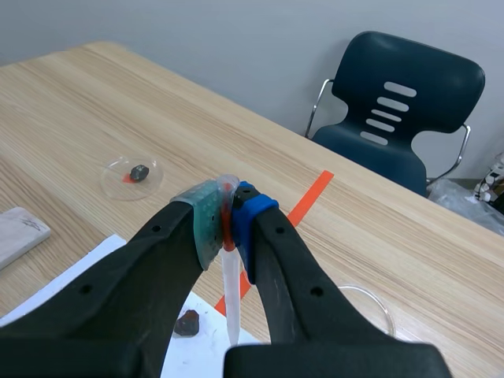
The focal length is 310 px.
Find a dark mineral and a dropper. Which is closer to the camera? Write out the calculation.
Dark mineral: pixel (187, 323), depth: about 32.6 cm
Dropper: pixel (231, 304), depth: about 15.3 cm
Comparison: 15.3 < 32.6
Answer: dropper
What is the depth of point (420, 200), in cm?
54.8
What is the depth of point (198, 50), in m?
1.08
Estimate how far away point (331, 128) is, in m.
1.19
